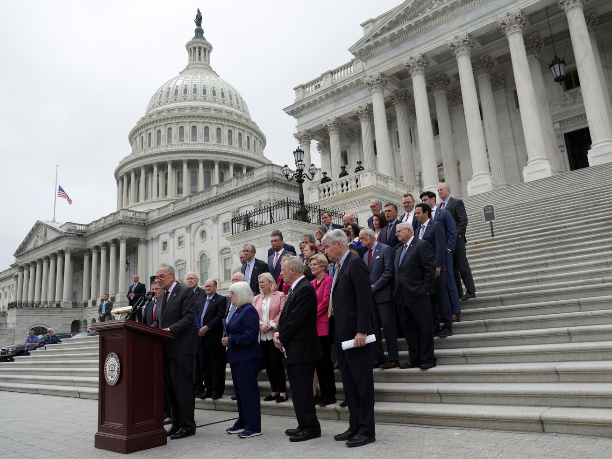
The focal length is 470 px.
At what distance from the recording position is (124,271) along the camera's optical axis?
6356 cm

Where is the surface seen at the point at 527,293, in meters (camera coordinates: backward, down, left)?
(-8.73, 1.19, -4.09)

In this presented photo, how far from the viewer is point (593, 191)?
16.2 metres

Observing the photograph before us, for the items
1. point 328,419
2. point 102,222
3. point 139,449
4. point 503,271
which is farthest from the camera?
point 102,222

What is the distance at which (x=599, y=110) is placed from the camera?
74.6 feet

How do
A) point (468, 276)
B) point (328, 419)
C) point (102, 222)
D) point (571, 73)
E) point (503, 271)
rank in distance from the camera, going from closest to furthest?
1. point (328, 419)
2. point (468, 276)
3. point (503, 271)
4. point (571, 73)
5. point (102, 222)

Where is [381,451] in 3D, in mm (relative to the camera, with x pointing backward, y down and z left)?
(-4949, 2333, -791)

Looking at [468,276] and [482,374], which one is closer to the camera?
[482,374]

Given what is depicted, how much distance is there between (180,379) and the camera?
6.76 metres

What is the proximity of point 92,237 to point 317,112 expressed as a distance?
45.3 metres

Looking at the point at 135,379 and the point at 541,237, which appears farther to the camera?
the point at 541,237

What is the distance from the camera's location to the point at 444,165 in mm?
32031

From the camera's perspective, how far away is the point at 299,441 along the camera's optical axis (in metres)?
5.69

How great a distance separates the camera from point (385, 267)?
7.71 metres

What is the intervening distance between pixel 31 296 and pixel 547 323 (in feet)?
280

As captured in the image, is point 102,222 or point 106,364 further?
point 102,222

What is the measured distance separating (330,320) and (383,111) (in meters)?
26.2

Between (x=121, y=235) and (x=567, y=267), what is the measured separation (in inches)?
2382

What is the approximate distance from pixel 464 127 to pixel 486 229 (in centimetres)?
1988

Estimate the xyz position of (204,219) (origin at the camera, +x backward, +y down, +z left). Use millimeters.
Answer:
(-54562, -1189, 11696)

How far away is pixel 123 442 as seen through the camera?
572 centimetres

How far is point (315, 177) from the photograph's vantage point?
39.2 meters

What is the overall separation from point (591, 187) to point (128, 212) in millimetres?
59108
